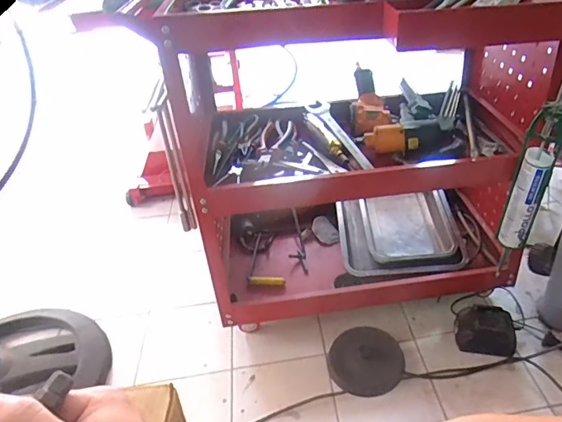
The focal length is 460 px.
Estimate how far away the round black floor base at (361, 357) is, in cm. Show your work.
Endpoints: (327, 361), (405, 361)
True size: about 16.4 cm
Size in pixels = 405 - 327 = 78 px
Depth = focal length * true size / size in pixels = 460 * 16.4 / 78 = 96.7 cm
